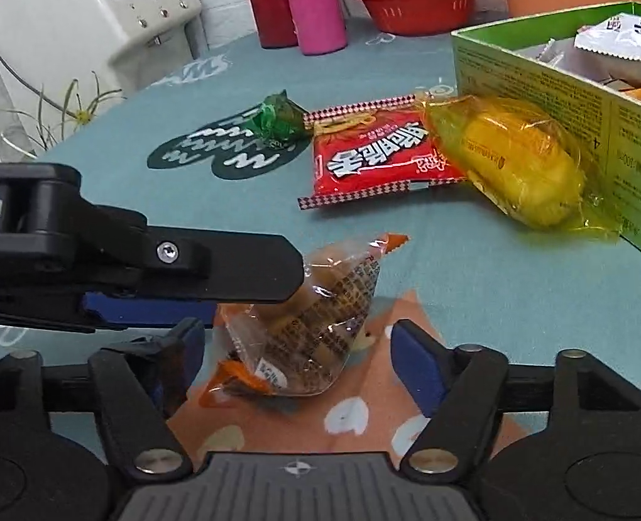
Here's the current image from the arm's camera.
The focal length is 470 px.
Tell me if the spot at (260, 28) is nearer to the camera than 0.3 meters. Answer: no
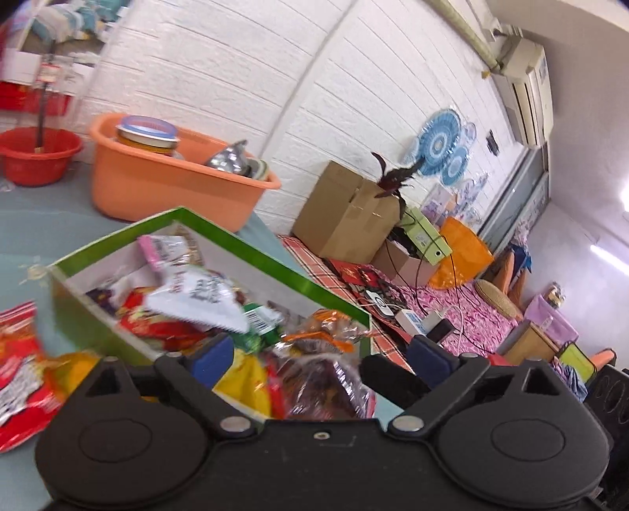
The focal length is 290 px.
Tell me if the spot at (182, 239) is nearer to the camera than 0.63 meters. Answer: yes
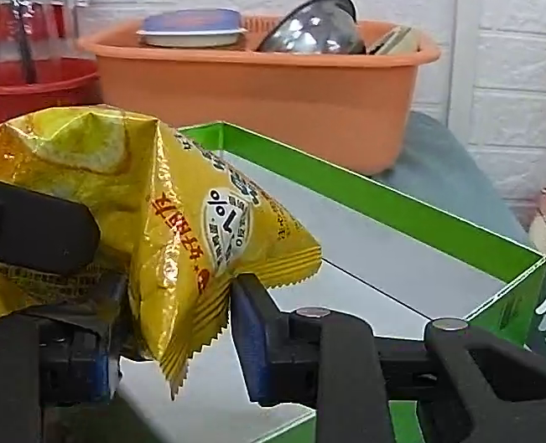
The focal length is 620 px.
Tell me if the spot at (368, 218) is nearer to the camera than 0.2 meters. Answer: no
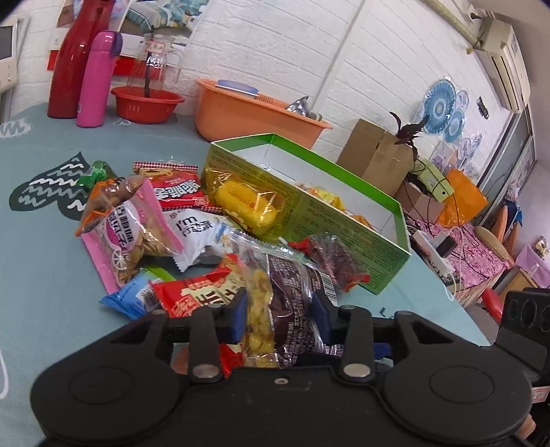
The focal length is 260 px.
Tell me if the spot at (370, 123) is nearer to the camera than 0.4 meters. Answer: no
